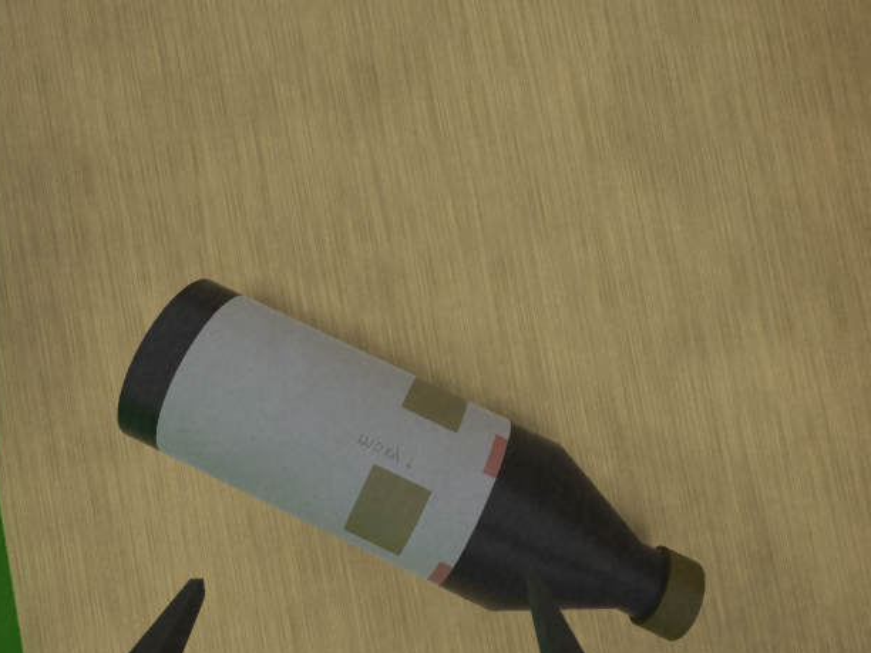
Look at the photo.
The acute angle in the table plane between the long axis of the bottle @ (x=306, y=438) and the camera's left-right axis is 25 degrees.
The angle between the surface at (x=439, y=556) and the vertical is 58 degrees.
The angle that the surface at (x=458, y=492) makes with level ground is 9 degrees.
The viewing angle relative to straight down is 3 degrees.
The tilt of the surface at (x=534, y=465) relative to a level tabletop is 46 degrees.
